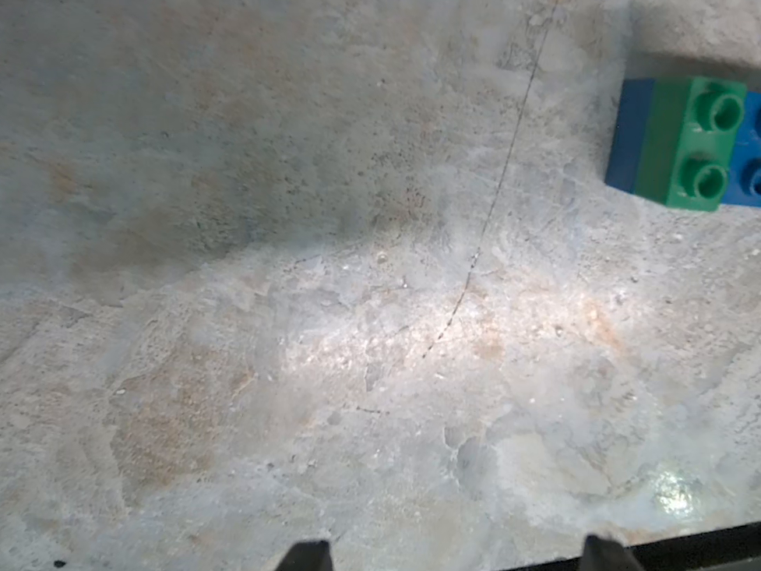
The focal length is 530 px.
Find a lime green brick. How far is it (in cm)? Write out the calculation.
Location: (698, 108)
Edge pixels: (646, 133), (731, 150)
Size in the image = sqrt((731 - 646)**2 + (150 - 133)**2) = 87 px
Physical size ~ 2.2 cm
Depth = focal length * physical size / size in the image = 530 * 2.2 / 87 = 13.4 cm
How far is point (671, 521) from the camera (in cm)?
22.0
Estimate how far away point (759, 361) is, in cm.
20.4
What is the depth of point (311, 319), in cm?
17.0
